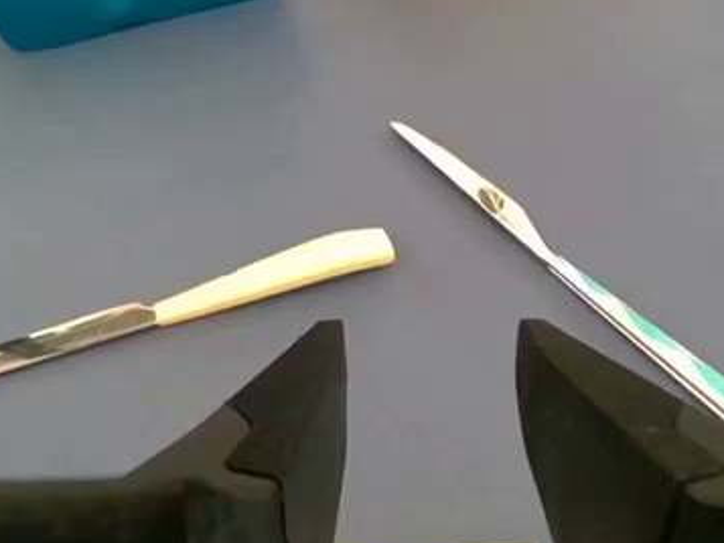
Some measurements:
What is the distance between the camera and pixel column 591, row 96? In m, please. Number only. Answer: 0.361
Tell me the distance from the viewpoint to pixel column 341, row 280. In m, please. Number only. Answer: 0.305
What's the distance to pixel column 335, row 165 from the camera position? In m, please. Number only. Answer: 0.338
Pixel column 684, row 296 nearer to the lens than pixel column 351, row 59? (yes/no) Answer: yes
Please tell me the depth of pixel column 692, row 132 as seen from the camera. In m, please. Number only. Answer: 0.348
